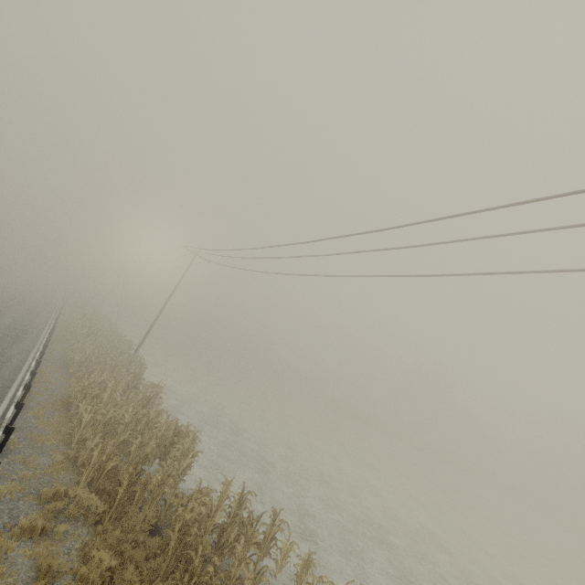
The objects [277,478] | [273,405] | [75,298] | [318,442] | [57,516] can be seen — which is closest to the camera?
[57,516]

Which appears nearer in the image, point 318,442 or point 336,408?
point 318,442

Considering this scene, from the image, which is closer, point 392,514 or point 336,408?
point 392,514

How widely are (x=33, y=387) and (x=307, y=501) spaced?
50.0 ft

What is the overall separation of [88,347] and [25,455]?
1353 centimetres

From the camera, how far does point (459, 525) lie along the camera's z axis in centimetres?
2350

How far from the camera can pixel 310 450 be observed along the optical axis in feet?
85.8

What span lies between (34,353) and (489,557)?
32560mm

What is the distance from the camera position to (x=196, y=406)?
79.4ft

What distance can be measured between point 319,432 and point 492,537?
18006mm

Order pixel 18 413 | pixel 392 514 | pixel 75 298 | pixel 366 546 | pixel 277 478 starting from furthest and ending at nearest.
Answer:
pixel 75 298, pixel 392 514, pixel 277 478, pixel 366 546, pixel 18 413

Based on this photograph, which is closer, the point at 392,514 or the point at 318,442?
the point at 392,514

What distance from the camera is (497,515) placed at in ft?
107

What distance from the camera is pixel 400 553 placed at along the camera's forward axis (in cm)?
1455

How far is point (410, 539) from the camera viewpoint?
1662 cm

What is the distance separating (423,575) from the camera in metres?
13.4

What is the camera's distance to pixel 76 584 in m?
6.36

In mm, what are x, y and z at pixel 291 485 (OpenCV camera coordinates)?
(-79, 11122, 16828)
